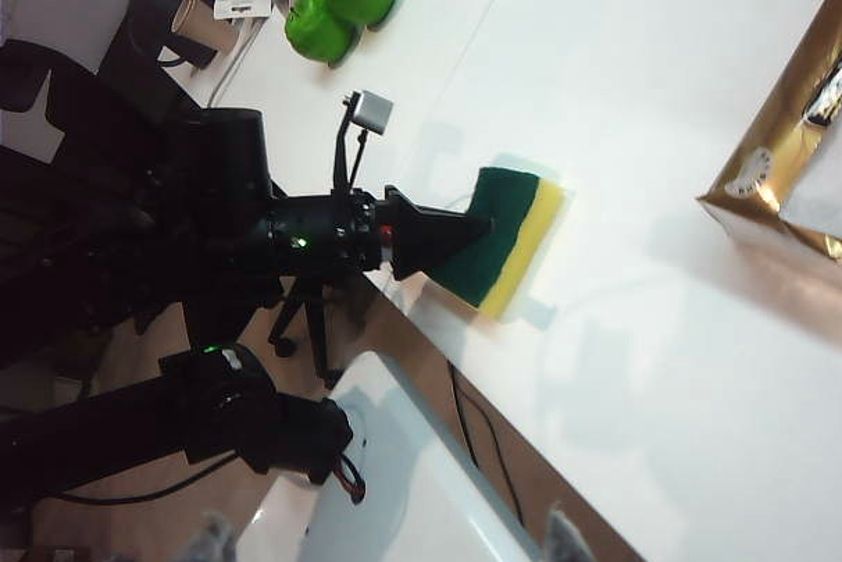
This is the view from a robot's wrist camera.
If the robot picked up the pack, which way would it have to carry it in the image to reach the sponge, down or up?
down

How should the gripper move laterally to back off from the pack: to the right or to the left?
left

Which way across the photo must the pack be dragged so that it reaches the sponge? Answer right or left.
left

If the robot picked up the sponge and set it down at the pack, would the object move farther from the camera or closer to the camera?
closer

